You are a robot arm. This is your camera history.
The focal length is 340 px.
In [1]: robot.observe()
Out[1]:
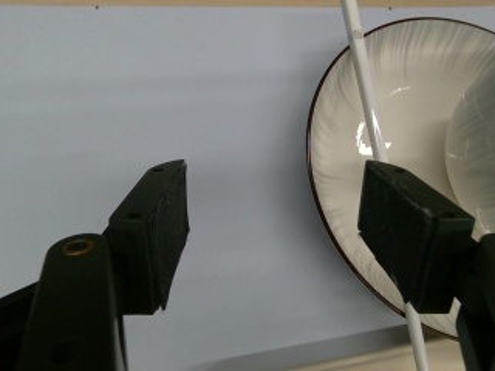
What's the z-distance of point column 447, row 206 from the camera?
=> 0.077 m
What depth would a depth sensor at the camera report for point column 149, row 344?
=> 0.161 m
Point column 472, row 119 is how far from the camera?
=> 0.149 m
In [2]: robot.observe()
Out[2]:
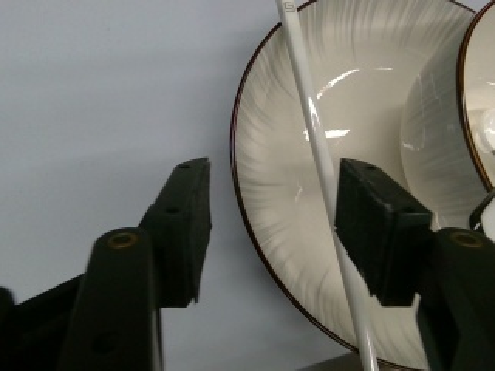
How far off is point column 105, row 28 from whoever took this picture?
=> 0.171 m
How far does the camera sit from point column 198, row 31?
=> 0.180 m
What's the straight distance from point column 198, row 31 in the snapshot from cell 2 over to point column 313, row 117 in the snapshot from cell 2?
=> 0.082 m
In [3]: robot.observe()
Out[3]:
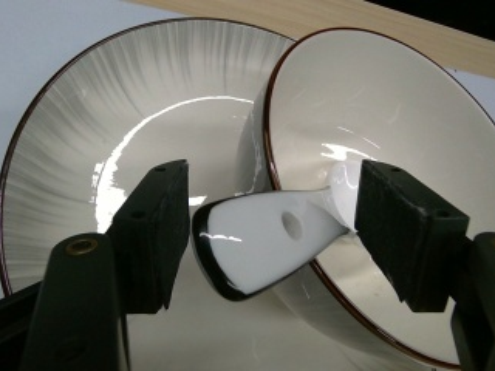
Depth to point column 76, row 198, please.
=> 0.125 m
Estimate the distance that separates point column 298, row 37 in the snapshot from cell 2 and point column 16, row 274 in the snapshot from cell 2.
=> 0.156 m
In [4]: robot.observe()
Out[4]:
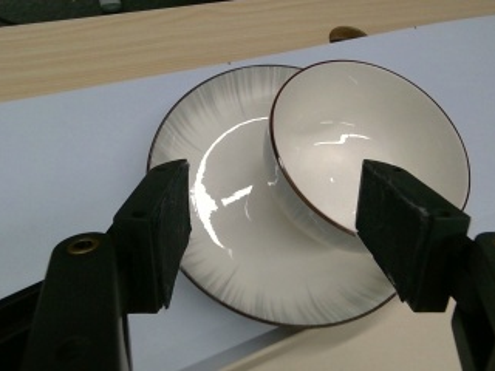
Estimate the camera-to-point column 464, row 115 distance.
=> 0.299 m
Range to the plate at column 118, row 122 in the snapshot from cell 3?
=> 0.143 m
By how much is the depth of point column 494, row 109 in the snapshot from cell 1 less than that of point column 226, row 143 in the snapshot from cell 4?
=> 0.108 m
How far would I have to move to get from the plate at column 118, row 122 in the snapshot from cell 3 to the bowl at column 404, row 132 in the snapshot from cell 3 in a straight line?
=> 0.123 m
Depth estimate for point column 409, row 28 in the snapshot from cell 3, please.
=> 0.334 m
